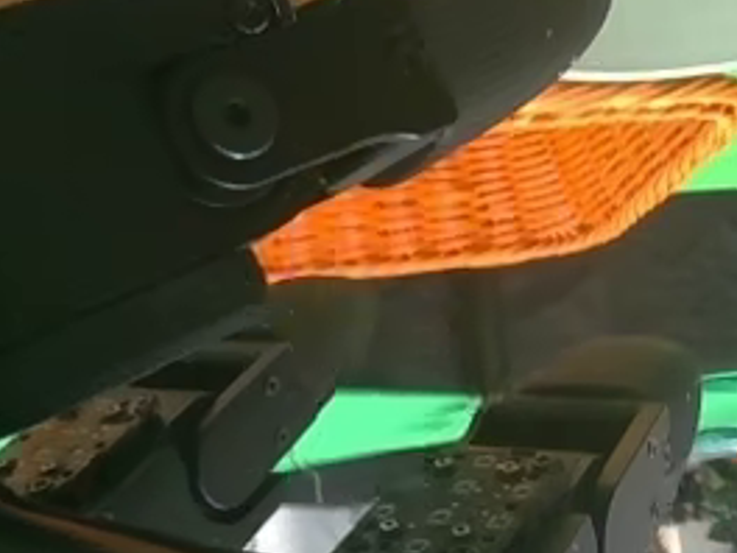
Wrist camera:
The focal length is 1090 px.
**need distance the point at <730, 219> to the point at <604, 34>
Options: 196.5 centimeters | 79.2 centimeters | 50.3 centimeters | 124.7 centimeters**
79.2 centimeters

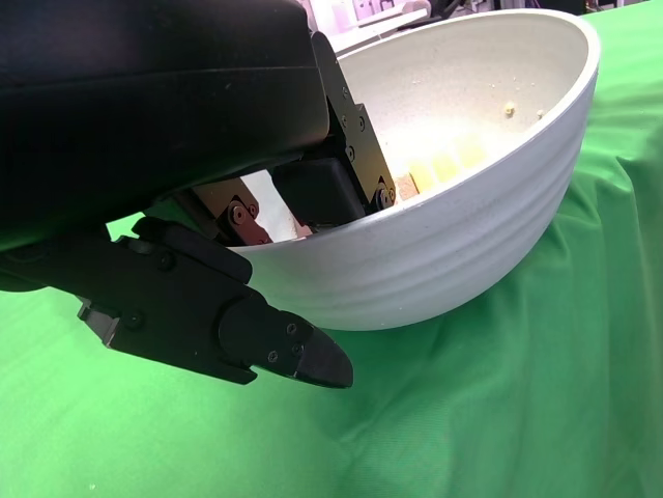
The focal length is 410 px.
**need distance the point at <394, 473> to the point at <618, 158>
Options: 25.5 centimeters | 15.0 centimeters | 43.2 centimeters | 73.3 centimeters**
25.5 centimeters

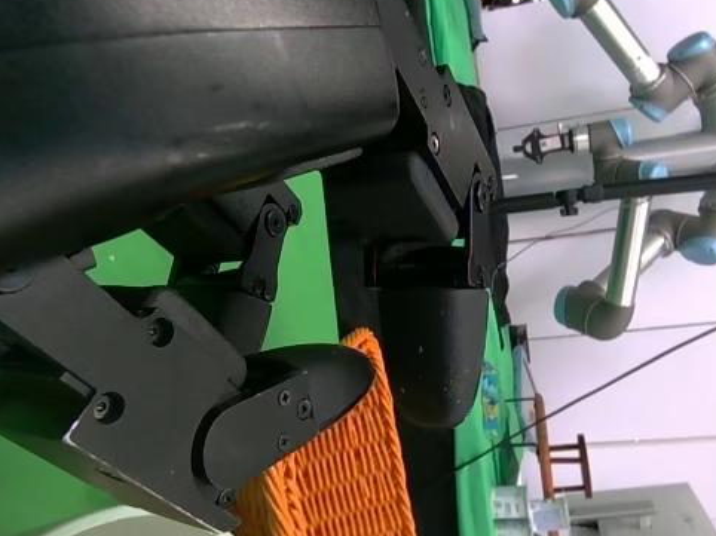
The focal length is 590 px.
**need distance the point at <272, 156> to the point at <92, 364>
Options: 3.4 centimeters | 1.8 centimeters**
3.4 centimeters

